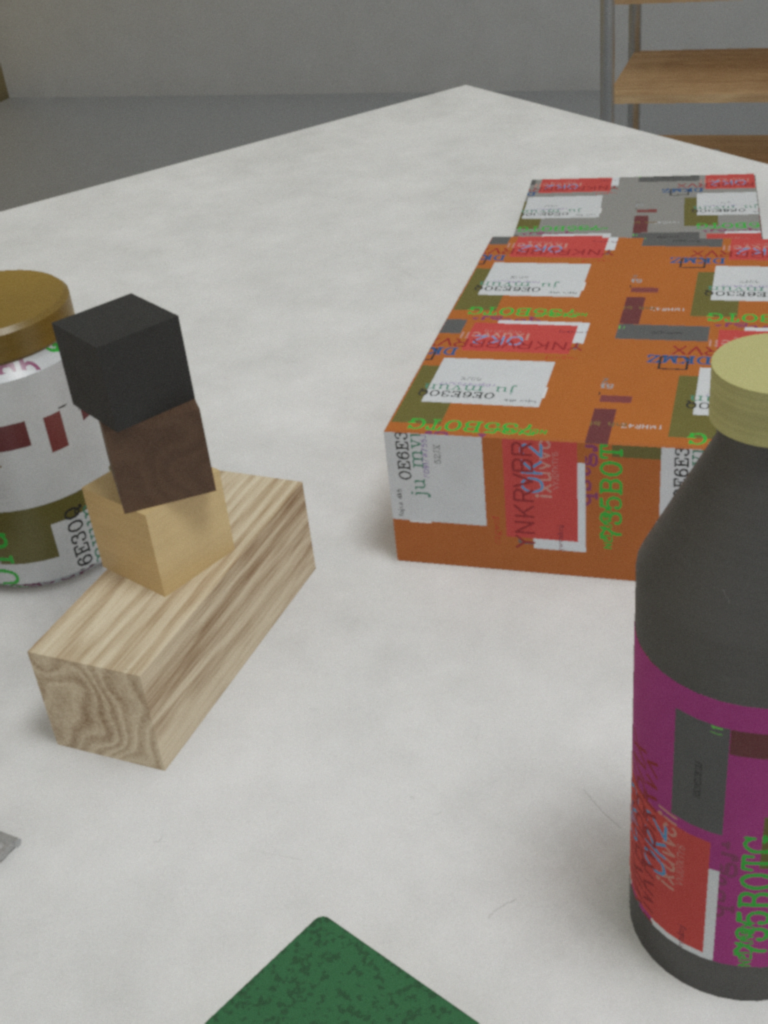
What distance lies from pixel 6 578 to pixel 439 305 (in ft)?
1.11

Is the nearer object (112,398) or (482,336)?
(112,398)

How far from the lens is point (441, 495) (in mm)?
508

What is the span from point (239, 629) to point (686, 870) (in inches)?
8.32

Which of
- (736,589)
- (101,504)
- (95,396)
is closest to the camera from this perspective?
(736,589)

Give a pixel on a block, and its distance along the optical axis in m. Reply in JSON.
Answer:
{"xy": [159, 535], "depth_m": 0.439}

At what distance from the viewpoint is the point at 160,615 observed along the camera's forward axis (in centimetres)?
44.2

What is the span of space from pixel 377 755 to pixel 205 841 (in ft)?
0.22

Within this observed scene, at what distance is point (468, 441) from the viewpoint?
489 millimetres

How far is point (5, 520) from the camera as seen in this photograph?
0.52m

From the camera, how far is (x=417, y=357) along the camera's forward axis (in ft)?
2.30

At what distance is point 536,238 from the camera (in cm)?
65.9

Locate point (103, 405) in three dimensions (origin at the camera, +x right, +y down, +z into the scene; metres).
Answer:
(-0.095, -0.036, 0.413)

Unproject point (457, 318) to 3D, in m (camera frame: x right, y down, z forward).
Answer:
(0.035, -0.092, 0.582)

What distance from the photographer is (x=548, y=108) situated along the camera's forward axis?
3.619ft

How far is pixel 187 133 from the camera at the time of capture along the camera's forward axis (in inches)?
134.55

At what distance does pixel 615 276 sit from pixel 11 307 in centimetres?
28.9

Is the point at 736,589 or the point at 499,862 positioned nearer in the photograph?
the point at 736,589
